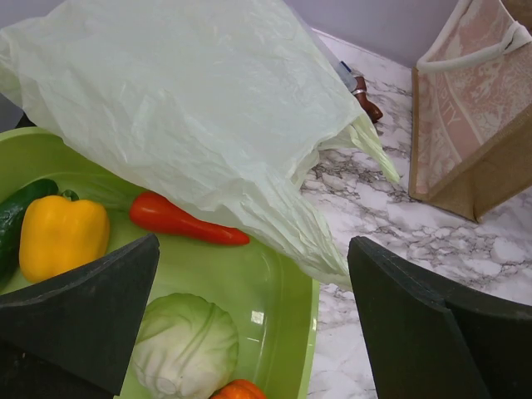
1. Claim one: the cabbage sits left of the yellow pepper at <65, 233>. Claim two: the cabbage sits right of the yellow pepper at <65, 233>. Which claim is true, the second claim or the first claim?
The second claim
2. If this shot were printed on clear film and looked at from the back, would the cabbage appear on the left or right of the yellow pepper at <65, 233>?
Left
